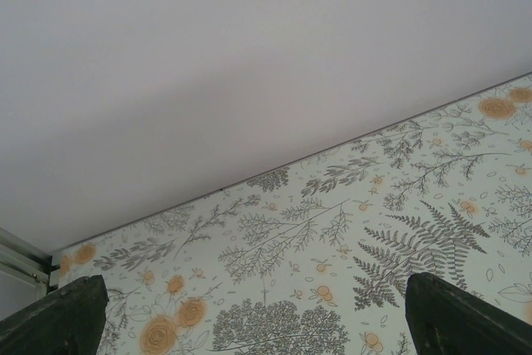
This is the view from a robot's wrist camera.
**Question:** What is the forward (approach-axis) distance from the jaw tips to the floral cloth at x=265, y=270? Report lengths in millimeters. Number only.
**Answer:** 203

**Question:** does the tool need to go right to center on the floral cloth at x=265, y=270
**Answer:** yes

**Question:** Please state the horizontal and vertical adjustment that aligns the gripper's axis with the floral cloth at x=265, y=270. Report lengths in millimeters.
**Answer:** 15 right, 169 down

